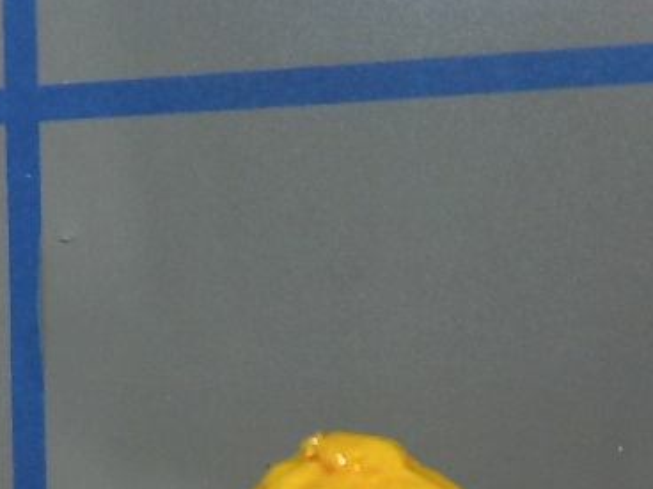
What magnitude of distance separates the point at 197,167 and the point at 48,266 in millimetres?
52

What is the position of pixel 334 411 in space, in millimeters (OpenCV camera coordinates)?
(2, 46, 221)

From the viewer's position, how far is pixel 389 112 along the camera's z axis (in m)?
0.225

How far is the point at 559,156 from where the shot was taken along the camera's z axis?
221 mm

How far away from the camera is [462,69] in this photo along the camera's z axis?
0.224 metres

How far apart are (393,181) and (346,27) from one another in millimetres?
44

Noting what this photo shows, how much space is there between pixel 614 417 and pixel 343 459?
0.314ft

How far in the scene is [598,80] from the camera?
0.221 m

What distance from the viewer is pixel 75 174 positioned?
23.1 cm

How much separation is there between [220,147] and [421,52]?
60 millimetres

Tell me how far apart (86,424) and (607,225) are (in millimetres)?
152

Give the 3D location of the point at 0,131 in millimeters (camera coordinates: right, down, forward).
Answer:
(-94, -32, 233)

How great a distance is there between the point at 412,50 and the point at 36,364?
0.137m

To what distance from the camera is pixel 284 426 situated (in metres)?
0.222

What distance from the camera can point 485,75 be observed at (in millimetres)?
223

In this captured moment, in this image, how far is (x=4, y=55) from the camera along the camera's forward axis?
0.235 m

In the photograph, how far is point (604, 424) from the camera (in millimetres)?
216

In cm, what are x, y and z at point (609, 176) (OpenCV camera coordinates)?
(7.4, -1.8, 21.9)
